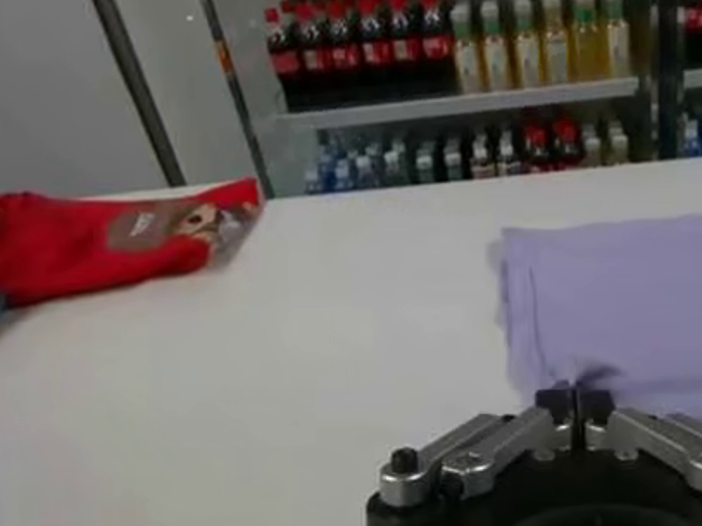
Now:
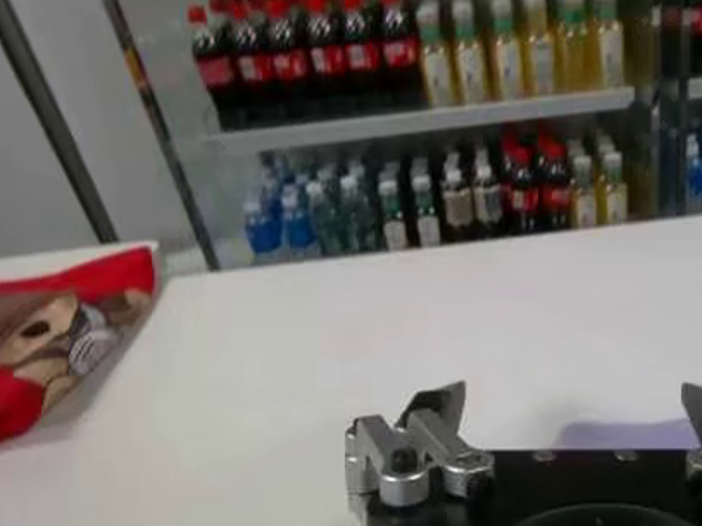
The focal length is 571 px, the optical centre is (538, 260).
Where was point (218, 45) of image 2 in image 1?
[287, 40]
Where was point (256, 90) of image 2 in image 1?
[317, 78]
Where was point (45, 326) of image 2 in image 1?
[200, 218]
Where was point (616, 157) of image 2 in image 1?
[623, 139]
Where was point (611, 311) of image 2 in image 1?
[559, 218]
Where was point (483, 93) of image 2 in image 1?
[506, 82]
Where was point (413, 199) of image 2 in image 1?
[445, 172]
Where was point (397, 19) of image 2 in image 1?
[434, 18]
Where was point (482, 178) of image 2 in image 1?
[504, 155]
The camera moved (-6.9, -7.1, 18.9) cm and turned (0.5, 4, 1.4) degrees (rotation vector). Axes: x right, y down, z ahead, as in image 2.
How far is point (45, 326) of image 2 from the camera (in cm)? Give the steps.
Match in image 1: (200, 218)
Lens distortion: small
Corrected for the turn = (200, 218) rotated by (-0.5, -4, -1.4) degrees = (143, 230)
Parallax in x = 143 − 45 = 98 px
Pixels from centre = 143 − 538 = -395 px
Depth = (focal length × move right − pixels from centre × move ahead) ÷ parallax = (571 × (-6.9) − (-395) × 18.9) ÷ 98 = (-3939.9 − (-7465.5)) ÷ 98 = 3525.6 ÷ 98 = 36.0 cm
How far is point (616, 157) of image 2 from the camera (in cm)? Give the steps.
Match in image 1: (623, 139)
Lens distortion: small
Corrected for the turn = (623, 139) rotated by (-0.5, -4, -1.4) degrees = (580, 144)
Parallax in x = 580 − 616 = -36 px
Pixels from centre = 580 − 538 = 42 px
Depth = (focal length × move right − pixels from centre × move ahead) ÷ parallax = (571 × (-6.9) − 42 × 18.9) ÷ (-36) = (-3939.9 − 793.8) ÷ (-36) = -4733.7 ÷ (-36) = 131.5 cm
